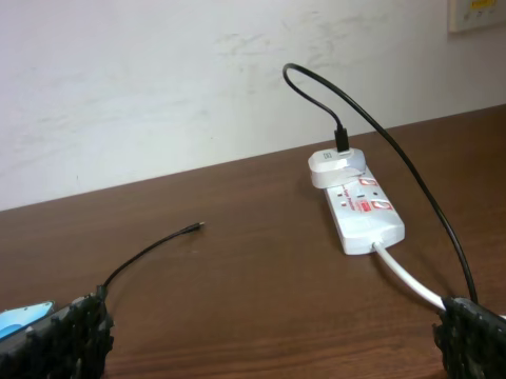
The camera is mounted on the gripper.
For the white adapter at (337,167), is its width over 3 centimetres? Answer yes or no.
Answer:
yes
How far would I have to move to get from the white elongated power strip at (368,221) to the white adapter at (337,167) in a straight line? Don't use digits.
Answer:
nine centimetres
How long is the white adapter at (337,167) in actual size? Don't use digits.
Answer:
seven centimetres
